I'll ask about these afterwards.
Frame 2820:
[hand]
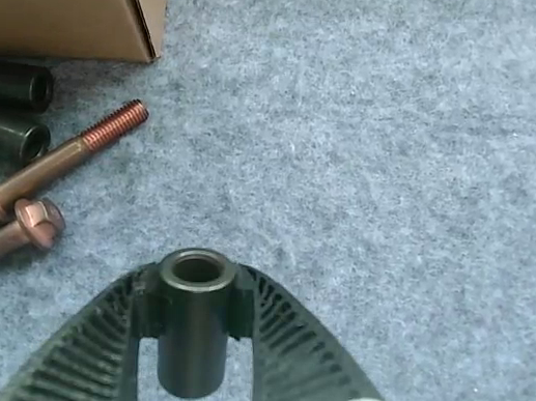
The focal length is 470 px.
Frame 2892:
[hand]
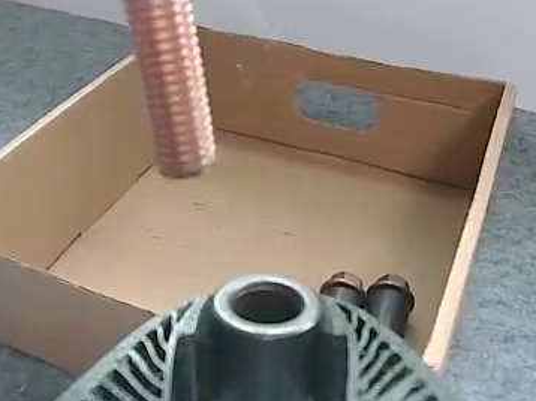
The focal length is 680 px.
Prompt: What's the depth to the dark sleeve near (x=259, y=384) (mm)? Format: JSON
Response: {"estimate_mm": 109}

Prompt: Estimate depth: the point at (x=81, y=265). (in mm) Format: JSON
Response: {"estimate_mm": 329}

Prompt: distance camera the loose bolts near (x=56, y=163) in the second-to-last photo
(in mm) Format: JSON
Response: {"estimate_mm": 171}

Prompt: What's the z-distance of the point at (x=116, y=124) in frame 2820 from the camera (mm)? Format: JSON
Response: {"estimate_mm": 179}

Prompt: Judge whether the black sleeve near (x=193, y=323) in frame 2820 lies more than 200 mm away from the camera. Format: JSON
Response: {"estimate": false}

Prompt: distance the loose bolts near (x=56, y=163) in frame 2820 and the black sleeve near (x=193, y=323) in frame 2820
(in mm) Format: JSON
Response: {"estimate_mm": 98}

